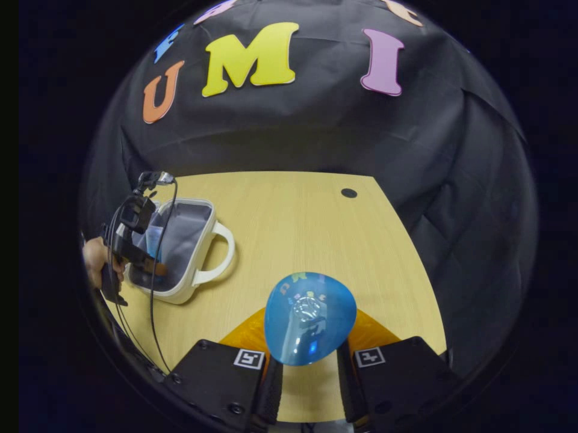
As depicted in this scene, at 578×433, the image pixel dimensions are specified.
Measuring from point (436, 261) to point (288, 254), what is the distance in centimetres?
84.4

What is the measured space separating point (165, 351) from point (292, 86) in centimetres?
85.4

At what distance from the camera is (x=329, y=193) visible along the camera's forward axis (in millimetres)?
607

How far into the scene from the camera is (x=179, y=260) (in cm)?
37.4

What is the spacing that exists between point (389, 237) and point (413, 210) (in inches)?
21.31

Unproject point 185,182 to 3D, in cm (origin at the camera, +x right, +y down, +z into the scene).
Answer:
(-41.1, -16.1, 70.0)

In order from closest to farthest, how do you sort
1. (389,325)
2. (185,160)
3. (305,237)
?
(389,325)
(305,237)
(185,160)

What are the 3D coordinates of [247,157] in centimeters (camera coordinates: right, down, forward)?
(-16.1, -26.4, 73.2)

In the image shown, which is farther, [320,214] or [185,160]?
[185,160]

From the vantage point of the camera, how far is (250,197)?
1.938 feet

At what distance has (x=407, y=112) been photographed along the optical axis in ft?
1.723

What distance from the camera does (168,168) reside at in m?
0.743

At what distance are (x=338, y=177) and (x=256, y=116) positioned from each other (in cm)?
39.1

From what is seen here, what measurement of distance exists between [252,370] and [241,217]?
487 mm

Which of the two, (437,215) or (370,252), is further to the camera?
(437,215)

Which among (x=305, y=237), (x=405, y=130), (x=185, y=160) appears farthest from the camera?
(x=185, y=160)

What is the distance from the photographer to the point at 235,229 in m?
0.481

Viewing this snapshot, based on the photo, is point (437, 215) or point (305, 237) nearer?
point (305, 237)

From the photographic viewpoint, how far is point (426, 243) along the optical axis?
0.853m

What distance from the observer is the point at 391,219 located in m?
0.508

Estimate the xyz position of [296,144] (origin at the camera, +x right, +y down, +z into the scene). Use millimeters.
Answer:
(24, -298, 680)

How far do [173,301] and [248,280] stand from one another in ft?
0.523

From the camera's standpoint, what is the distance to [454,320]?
1.872 ft
